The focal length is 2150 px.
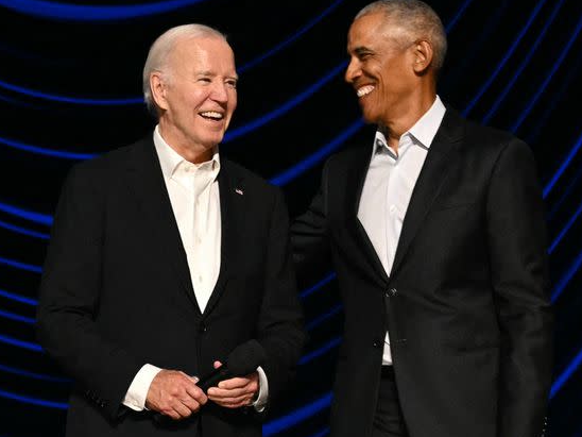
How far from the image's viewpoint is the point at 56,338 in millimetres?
4669

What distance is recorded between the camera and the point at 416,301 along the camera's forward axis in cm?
496

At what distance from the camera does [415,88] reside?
5.36 metres

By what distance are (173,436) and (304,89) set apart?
9.63ft

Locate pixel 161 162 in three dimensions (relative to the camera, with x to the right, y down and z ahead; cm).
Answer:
(-31, -13, 511)

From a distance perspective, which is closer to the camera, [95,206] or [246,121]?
[95,206]

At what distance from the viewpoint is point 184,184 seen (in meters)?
5.08

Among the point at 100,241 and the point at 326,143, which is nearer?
the point at 100,241

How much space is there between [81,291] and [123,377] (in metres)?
0.25

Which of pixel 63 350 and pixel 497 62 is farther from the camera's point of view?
pixel 497 62

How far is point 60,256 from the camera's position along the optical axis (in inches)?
187

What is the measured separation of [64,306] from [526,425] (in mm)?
1068

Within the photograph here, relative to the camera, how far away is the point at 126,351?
471cm

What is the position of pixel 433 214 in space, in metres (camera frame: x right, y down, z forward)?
(0.33, -0.01, 5.01)

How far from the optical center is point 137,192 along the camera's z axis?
4.93 metres

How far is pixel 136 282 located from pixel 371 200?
715 millimetres

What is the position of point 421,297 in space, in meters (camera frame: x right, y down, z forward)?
(0.30, 0.18, 4.96)

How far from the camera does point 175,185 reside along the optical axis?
199 inches

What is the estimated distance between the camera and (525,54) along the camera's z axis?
7.15m

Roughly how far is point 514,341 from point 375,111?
78 centimetres

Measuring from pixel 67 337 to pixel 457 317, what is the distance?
0.92 metres
